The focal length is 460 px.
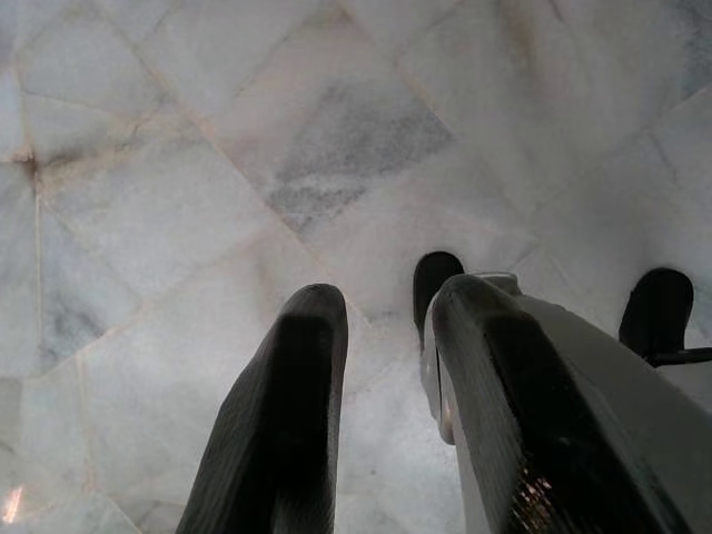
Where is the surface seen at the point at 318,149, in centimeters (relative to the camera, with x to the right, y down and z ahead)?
(-5.9, -16.4, 63.4)

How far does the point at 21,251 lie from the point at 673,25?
3.205ft

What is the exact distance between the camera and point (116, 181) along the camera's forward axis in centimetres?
66.3

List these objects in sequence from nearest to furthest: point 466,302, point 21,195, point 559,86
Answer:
point 466,302
point 559,86
point 21,195

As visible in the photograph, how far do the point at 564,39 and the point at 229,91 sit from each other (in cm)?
46.4

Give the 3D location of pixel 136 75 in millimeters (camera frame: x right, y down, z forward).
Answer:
(-324, -277, 650)

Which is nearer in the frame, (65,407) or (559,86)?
(559,86)

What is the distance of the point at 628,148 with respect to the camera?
1.986 ft

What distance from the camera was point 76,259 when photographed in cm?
67.7

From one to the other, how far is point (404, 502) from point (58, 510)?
21.35 inches

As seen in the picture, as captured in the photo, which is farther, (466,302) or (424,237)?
(424,237)

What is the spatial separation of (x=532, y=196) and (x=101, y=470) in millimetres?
761

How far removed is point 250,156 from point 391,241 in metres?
0.233

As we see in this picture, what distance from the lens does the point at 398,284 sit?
25.05 inches

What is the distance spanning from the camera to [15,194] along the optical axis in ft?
2.224

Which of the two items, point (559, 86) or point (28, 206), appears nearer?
point (559, 86)

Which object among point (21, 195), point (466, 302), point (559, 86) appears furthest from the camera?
point (21, 195)

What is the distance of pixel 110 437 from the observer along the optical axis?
69.3 cm

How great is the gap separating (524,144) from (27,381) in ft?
2.687

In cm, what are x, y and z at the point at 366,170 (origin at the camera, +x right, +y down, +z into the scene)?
(0.8, -13.4, 63.1)

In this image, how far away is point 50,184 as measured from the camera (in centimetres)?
67.2

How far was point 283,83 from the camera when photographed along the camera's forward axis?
2.075 feet

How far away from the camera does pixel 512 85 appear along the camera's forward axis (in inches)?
24.08
